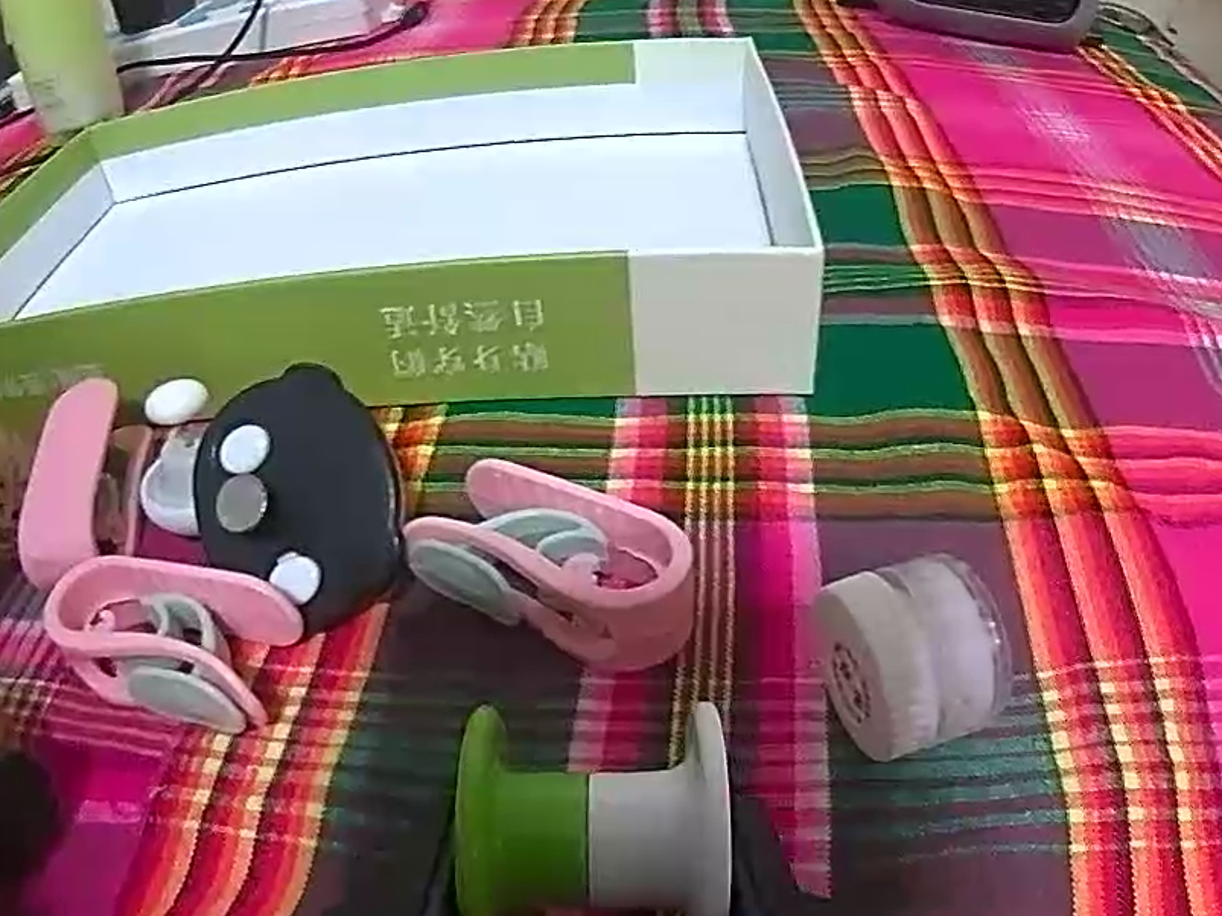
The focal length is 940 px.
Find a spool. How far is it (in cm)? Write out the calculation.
Location: (531, 836)
Edges: (454, 838), (731, 838)
Size in the image = 731 - 454 = 277 px
Real size ≈ 3.0 cm
Distance = focal length · real size / size in the image = 940 · 3.0 / 277 = 10.2 cm
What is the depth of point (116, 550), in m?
0.169
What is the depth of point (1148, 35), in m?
0.396
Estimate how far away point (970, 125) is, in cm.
28.6
